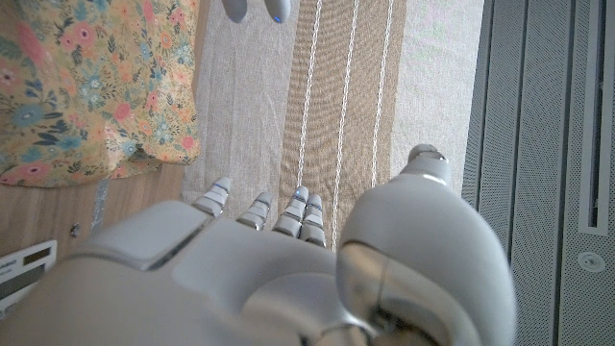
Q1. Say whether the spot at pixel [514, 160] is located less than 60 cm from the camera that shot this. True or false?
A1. False

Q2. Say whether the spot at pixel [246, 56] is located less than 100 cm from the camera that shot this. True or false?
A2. True

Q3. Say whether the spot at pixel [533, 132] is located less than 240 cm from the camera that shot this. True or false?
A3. True

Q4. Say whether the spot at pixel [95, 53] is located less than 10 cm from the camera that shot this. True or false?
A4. False

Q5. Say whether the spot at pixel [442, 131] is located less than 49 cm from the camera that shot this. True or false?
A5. False

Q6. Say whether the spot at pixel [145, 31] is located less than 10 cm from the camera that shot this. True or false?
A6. False

